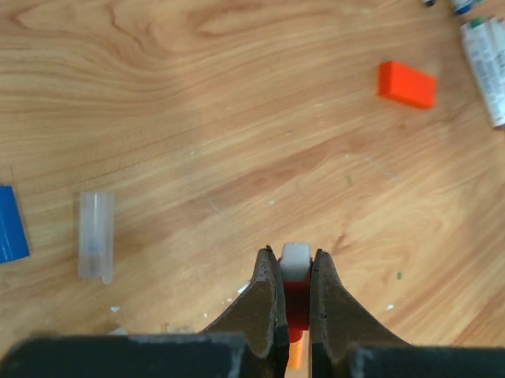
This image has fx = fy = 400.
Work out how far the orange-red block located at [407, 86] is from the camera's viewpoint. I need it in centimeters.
The depth is 29.6 cm.
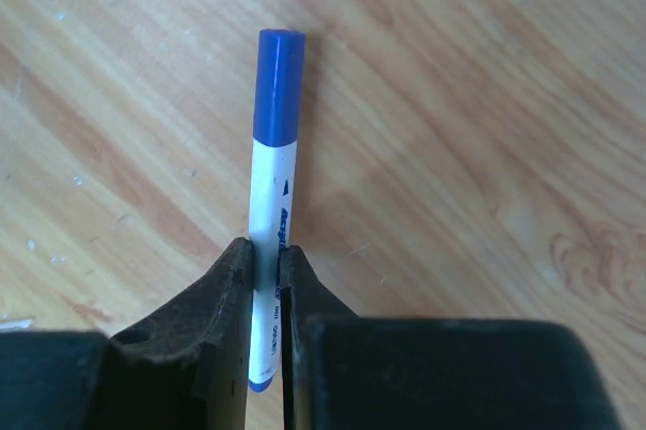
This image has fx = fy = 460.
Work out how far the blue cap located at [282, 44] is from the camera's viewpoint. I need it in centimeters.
The depth is 11.6 cm.
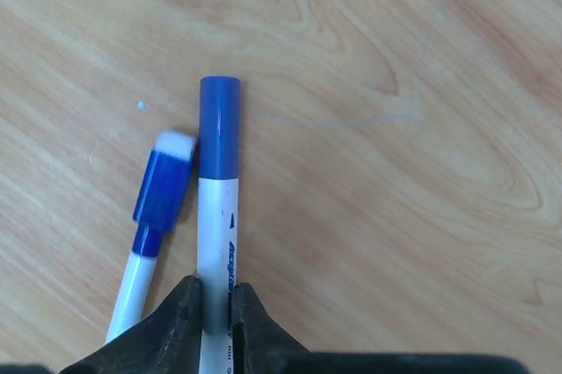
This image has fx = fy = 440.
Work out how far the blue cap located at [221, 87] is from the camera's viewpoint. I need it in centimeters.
The depth is 12.4 cm.
